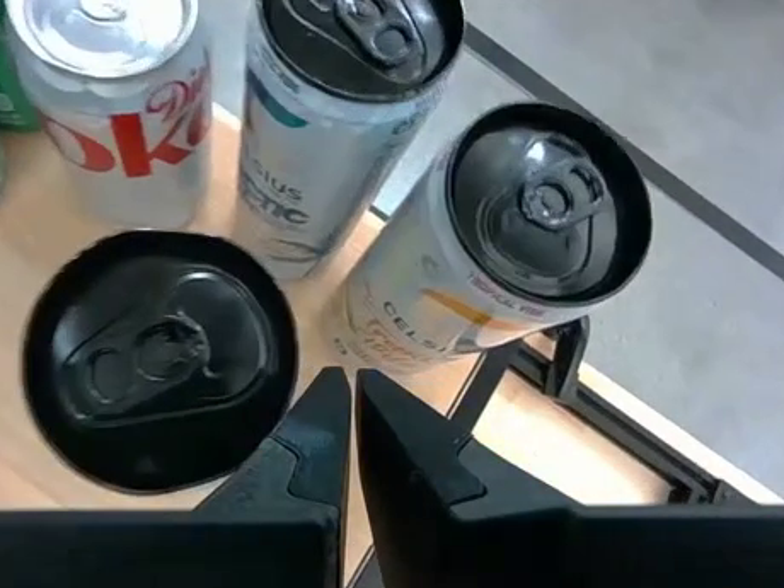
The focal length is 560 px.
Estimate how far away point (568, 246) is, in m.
0.134
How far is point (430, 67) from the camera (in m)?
0.141
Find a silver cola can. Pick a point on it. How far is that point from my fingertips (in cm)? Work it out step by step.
Where the fingertips would meet: at (363, 397), depth ≈ 10.9 cm
Silver cola can: at (109, 77), depth ≈ 16.1 cm
Forward = object depth - fingertip depth = 16.1 - 10.9 = 5.2 cm
Right of the fingertips ≈ -6.9 cm
Down from the fingertips ≈ -8.4 cm
Straight-line distance = √(forward² + right² + down²) = √(5.2² + (-6.9)² + (-8.4)²) = 12.1 cm
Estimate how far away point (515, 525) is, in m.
0.043
